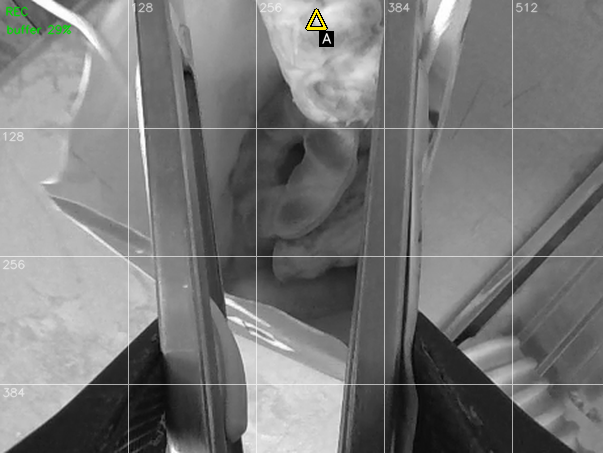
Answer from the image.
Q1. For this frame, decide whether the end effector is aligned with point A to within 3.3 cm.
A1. Yep

